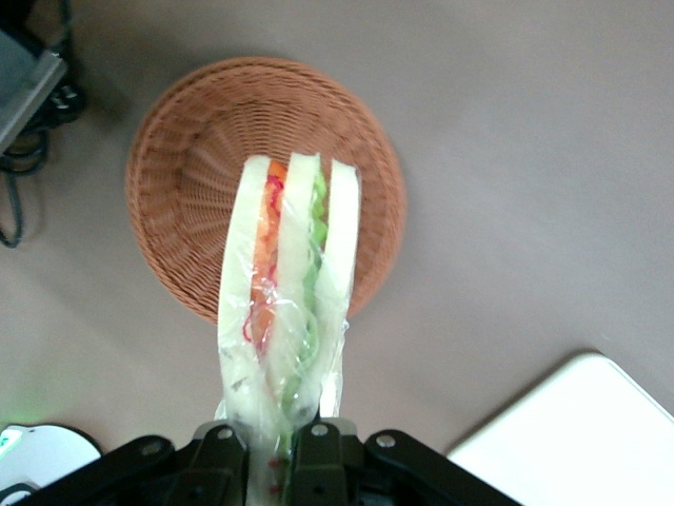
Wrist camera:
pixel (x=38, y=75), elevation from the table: 7 centimetres
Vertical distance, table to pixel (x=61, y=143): 0 centimetres
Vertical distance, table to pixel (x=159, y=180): 3 centimetres
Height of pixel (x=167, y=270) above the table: 5 centimetres
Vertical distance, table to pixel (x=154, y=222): 4 centimetres
